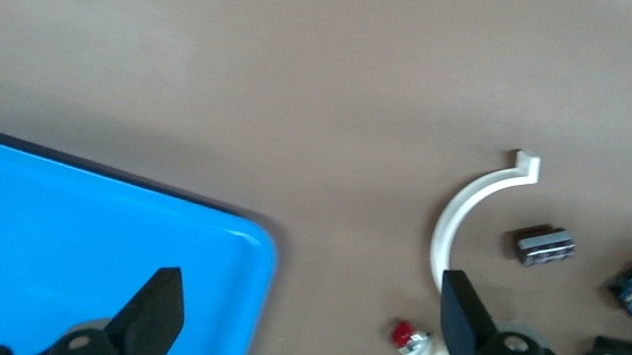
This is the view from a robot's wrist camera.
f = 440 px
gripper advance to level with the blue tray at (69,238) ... 22.1 cm
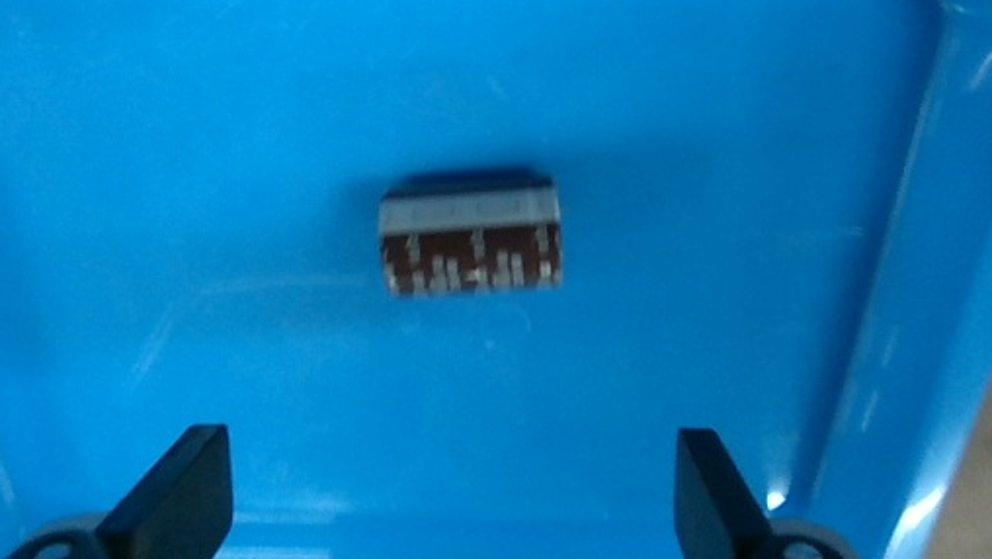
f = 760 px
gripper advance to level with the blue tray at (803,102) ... 5.2 cm
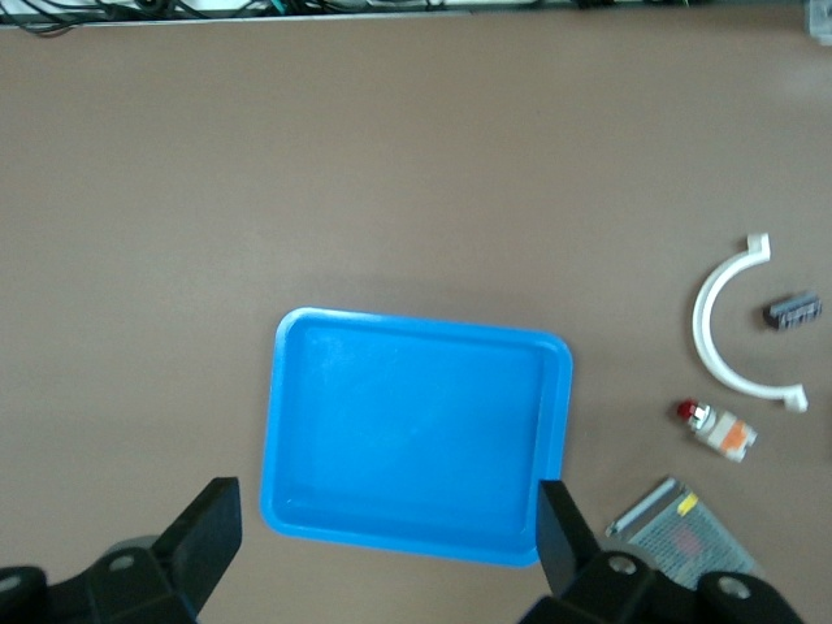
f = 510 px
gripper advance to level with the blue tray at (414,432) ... 41.8 cm
